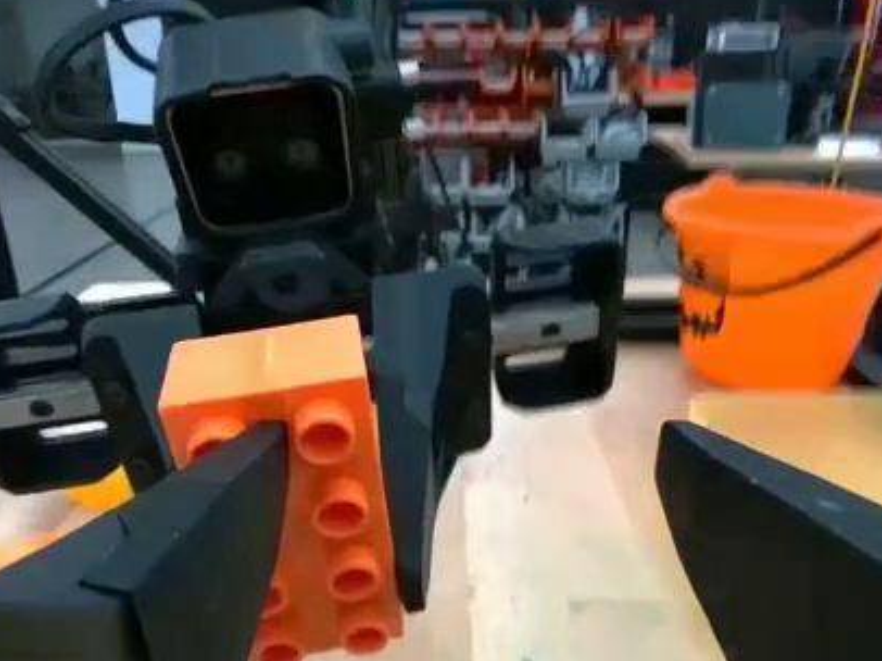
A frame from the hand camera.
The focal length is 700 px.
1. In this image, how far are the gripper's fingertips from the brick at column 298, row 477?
Looks like 3 centimeters.
